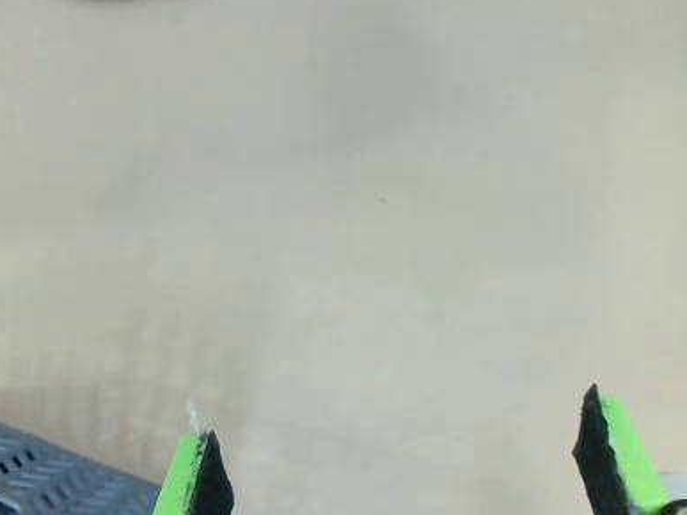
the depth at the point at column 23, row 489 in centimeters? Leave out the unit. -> 25.1
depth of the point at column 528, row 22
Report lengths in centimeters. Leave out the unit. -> 28.1
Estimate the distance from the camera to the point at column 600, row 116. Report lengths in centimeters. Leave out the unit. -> 27.9
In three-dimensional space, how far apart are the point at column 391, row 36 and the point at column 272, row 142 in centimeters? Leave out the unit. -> 7.5
